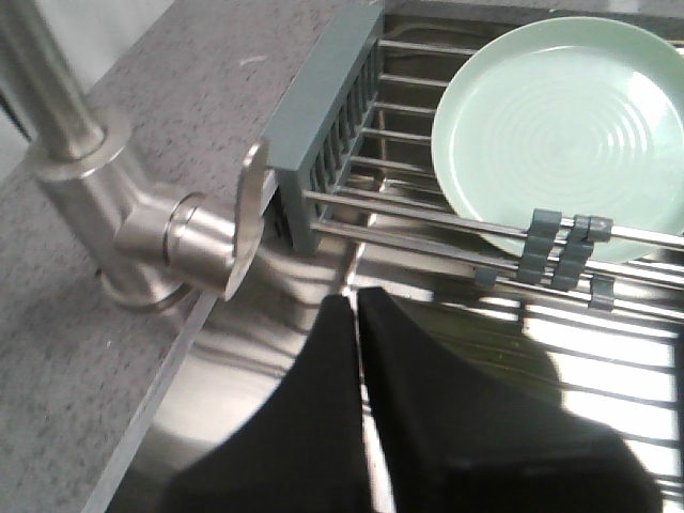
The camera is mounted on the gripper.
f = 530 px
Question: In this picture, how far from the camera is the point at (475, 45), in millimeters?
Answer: 459 millimeters

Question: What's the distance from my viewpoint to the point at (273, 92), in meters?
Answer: 0.426 meters

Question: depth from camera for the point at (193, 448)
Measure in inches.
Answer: 11.2 inches

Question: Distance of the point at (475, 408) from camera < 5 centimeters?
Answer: no

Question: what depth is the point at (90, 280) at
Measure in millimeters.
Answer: 288 millimeters

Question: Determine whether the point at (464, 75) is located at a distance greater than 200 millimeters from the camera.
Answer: yes

